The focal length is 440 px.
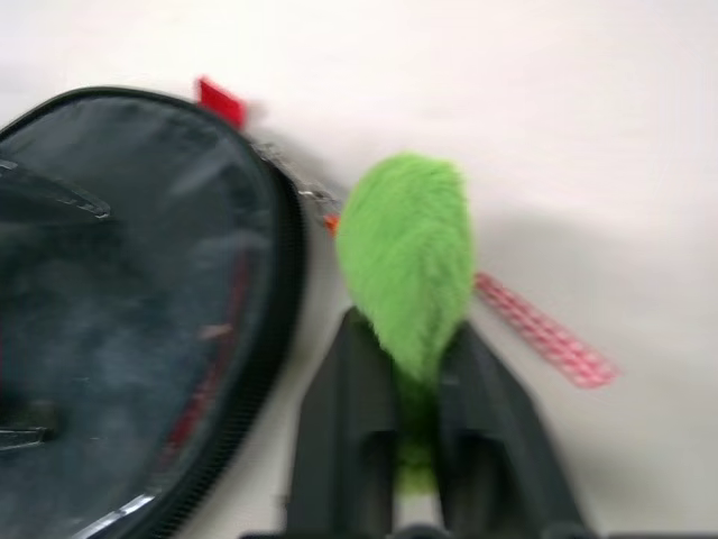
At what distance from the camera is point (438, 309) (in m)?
0.07

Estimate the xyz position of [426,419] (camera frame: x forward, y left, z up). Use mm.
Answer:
(70, -12, -24)

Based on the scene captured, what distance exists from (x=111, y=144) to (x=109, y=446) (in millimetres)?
115

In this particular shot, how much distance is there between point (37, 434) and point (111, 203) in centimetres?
7.9

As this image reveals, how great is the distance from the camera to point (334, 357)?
7.0 cm

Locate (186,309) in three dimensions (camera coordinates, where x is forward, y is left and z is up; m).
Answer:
(0.131, 0.049, -0.012)

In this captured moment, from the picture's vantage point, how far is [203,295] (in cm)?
13.1

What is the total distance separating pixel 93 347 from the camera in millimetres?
136

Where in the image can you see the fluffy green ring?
(405, 253)

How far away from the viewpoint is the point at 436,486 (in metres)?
0.07

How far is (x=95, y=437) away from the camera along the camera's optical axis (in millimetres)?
122

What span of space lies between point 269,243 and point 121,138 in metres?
0.09

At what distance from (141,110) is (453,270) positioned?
15.7cm

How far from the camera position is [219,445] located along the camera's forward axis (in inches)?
4.46

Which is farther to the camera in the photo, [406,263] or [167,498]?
[167,498]

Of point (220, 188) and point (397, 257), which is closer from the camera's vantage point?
point (397, 257)

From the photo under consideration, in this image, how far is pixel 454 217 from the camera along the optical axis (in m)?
0.07
